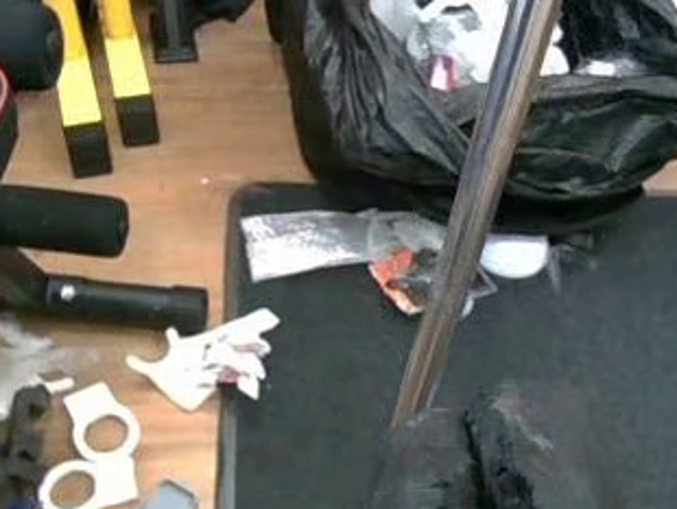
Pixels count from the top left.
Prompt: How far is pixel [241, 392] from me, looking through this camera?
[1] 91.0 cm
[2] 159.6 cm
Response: 1

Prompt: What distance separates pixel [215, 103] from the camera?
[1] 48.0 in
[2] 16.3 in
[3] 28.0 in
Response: 1

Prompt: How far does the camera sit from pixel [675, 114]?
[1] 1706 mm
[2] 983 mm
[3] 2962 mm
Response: 2

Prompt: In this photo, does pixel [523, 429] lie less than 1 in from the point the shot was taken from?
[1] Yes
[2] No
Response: 2

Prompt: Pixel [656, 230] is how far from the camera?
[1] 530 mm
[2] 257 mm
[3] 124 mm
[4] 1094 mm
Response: 4

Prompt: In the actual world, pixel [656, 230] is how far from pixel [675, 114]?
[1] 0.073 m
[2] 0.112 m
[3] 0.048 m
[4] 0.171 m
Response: 4

